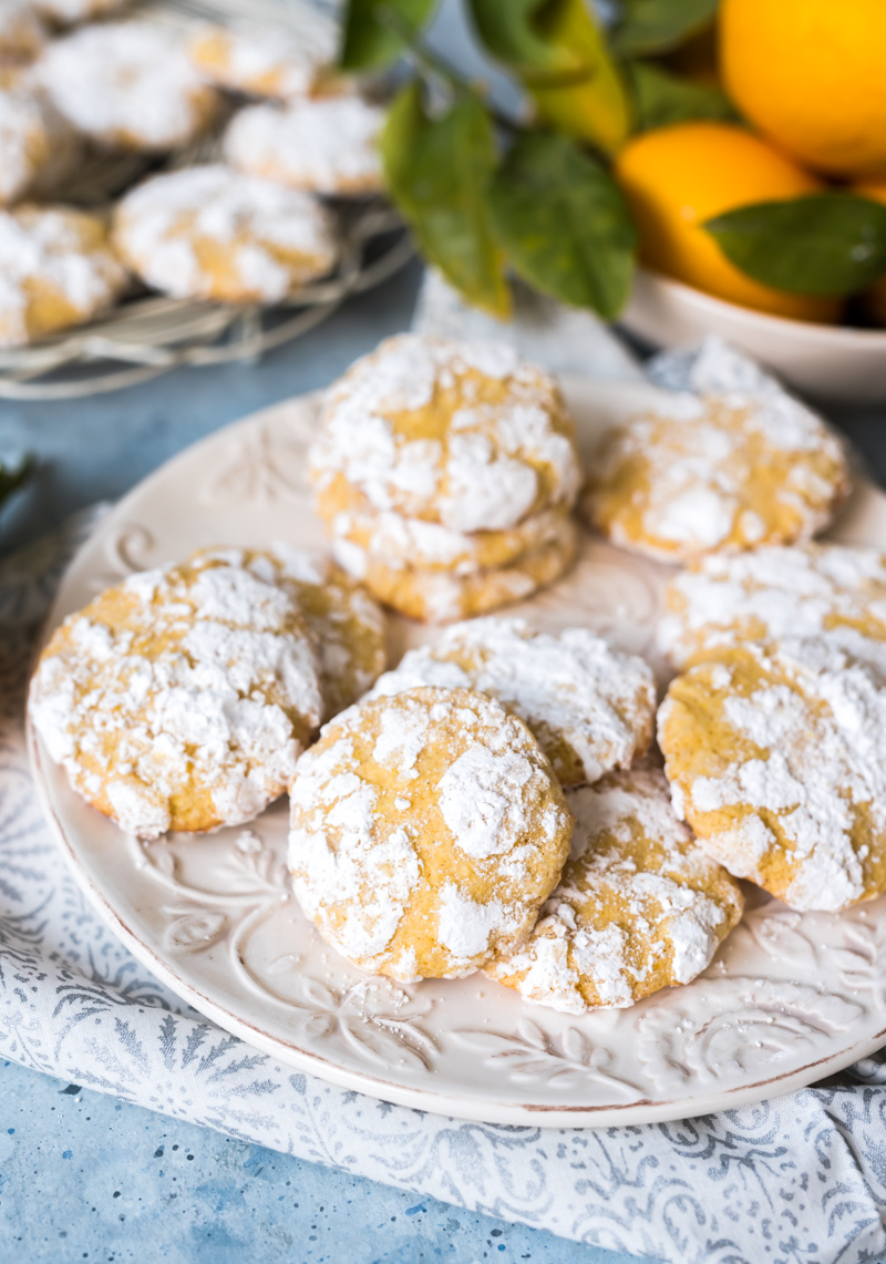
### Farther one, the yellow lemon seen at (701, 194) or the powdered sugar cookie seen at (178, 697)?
The yellow lemon is farther.

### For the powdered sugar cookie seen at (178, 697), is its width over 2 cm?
yes

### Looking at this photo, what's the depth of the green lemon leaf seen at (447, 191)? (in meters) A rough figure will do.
0.46 m from the camera.

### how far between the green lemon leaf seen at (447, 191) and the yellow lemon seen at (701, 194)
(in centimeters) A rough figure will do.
Straight line: 7 cm.

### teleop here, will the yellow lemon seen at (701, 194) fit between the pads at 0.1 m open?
yes

